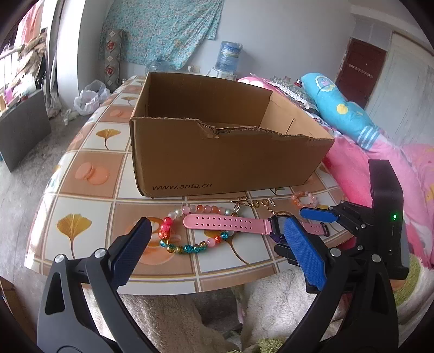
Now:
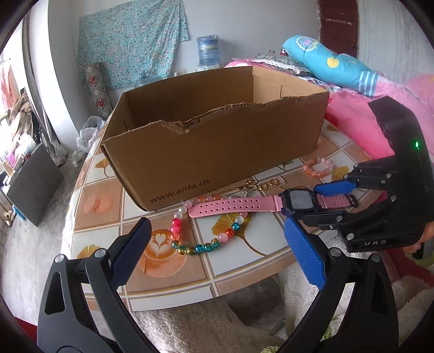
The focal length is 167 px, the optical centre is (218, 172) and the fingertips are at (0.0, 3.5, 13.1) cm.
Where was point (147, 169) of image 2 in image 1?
[165, 158]
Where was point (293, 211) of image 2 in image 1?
[281, 236]
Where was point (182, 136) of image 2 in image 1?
[209, 140]
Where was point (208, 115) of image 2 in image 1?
[238, 130]
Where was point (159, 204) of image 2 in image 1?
[159, 193]
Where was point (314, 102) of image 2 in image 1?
[320, 145]
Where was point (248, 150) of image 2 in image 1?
[255, 169]
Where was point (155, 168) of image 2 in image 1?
[173, 160]
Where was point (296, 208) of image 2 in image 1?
[283, 233]
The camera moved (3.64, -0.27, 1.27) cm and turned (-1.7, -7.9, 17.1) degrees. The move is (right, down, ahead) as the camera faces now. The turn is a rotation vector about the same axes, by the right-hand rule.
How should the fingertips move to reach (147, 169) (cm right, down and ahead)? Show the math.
Match in image 1: (165, 158)
Lens distortion: small
Without the rotation = (165, 158) rotated by (1.7, 7.9, -17.1) degrees = (187, 166)
Parallax in x = 187 - 147 = 40 px
Pixels from centre = 187 - 218 = -31 px
Depth = (focal length × move right - pixels from centre × move ahead) / parallax = (167 × 3.64 - (-31) × 1.27) / 40 = (607.88 - (-39.37)) / 40 = 647.25 / 40 = 16.2 cm
Right of the camera ≈ -7.4 cm
Down from the camera ≈ -0.4 cm
From the fingertips = (right, down, depth) - fingertips = (-7.4, -0.4, 16.2) - (0.0, 3.5, 13.1) = (-7.4, -3.9, 3.1) cm
Would closing now pinch that exact spot? no
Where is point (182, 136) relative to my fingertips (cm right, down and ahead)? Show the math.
Match in image 1: (209, 140)
Lens distortion: small
Without the rotation = (209, 140) rotated by (1.7, 7.9, -17.1) degrees = (222, 136)
Parallax in x = 222 - 182 = 40 px
Pixels from centre = 222 - 218 = 4 px
Depth = (focal length × move right - pixels from centre × move ahead) / parallax = (167 × 3.64 - 4 × 1.27) / 40 = (607.88 - 5.08) / 40 = 602.8 / 40 = 15.1 cm
Right of the camera ≈ -3.3 cm
Down from the camera ≈ -3.4 cm
From the fingertips = (right, down, depth) - fingertips = (-3.3, -3.4, 15.1) - (0.0, 3.5, 13.1) = (-3.3, -6.9, 2.0) cm
Would closing now pinch that exact spot? no
